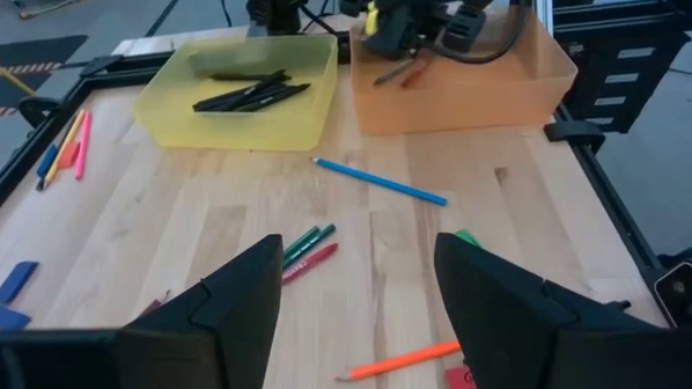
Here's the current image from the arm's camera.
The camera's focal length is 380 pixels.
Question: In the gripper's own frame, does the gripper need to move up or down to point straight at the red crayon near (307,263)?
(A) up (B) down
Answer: B

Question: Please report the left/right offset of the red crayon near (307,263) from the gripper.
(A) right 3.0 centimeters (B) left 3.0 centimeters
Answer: B

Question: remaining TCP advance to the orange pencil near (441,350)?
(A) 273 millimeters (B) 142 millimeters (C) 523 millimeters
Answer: B

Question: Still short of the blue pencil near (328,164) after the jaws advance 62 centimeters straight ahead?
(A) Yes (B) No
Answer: B

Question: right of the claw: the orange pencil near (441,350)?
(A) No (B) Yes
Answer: B

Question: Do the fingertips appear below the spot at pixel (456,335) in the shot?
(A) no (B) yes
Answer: A

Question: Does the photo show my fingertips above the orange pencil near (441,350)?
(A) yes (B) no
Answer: A

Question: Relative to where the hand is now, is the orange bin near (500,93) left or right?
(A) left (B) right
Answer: B

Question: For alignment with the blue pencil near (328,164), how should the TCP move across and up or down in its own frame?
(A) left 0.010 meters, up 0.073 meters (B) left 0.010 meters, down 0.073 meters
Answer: B

